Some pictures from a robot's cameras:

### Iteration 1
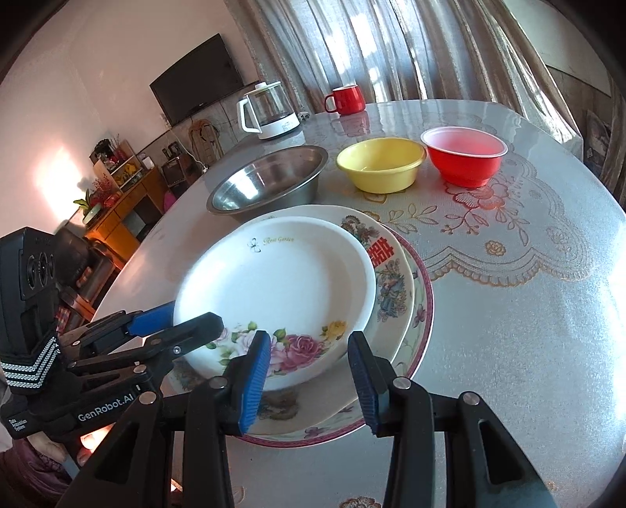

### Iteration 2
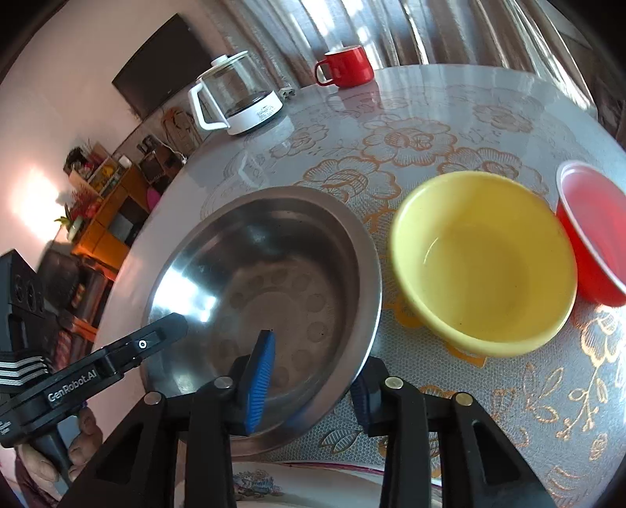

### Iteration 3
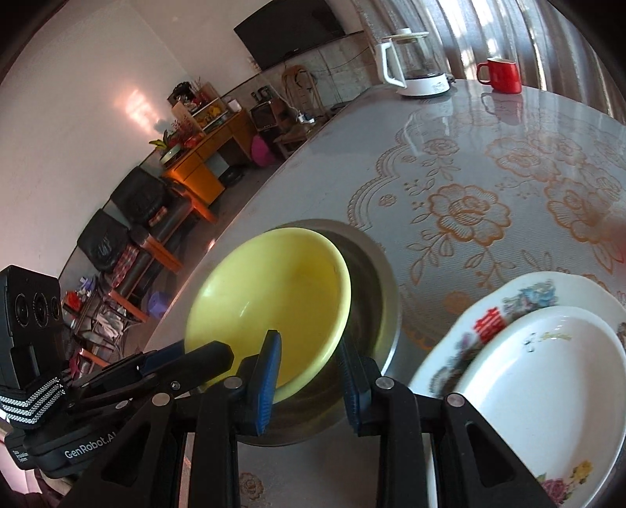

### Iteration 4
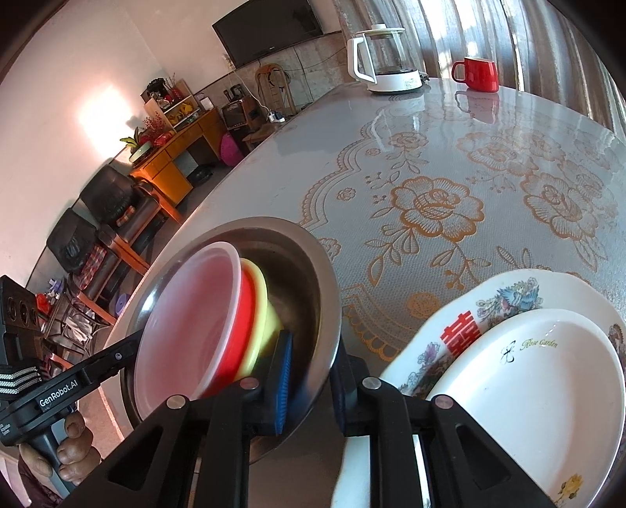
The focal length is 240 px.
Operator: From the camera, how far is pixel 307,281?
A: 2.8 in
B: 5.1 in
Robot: B
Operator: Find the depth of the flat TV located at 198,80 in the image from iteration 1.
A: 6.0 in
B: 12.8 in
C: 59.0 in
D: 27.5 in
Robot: C
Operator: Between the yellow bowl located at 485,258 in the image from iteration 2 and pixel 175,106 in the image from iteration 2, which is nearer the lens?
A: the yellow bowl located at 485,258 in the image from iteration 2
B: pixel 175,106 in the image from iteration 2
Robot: A
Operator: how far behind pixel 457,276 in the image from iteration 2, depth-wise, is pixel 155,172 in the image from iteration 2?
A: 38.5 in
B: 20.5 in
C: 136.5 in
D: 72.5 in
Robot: D
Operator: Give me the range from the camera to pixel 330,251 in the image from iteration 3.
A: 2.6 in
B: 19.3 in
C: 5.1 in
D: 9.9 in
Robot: C
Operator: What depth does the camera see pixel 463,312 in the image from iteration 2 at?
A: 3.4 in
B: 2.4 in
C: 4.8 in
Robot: C
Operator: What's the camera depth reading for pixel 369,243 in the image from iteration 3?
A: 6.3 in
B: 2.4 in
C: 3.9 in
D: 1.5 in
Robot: A
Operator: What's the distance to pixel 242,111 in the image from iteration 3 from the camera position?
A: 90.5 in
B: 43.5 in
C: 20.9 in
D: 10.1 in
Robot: A
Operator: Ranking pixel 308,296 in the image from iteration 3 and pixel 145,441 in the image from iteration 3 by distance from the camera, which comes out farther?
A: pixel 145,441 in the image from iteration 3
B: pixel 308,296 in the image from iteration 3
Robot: B
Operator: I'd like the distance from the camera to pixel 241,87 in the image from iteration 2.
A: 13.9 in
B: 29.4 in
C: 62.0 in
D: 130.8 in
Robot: A
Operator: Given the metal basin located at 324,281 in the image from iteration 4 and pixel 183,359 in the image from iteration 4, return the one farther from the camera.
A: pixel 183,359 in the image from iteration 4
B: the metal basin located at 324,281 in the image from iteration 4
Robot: A
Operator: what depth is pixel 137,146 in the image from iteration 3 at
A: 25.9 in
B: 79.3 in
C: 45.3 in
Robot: B
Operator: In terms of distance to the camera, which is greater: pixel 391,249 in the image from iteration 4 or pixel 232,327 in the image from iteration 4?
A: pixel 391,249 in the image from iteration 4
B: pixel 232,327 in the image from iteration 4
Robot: A
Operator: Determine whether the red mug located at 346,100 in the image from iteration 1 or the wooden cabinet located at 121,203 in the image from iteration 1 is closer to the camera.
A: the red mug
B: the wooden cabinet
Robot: A
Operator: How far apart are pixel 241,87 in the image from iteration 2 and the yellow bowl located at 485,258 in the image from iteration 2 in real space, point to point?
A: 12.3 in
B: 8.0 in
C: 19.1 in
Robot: C
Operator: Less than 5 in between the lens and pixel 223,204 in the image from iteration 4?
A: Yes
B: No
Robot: B
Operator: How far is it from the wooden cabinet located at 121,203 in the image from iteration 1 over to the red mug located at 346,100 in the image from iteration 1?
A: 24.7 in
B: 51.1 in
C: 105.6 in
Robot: C
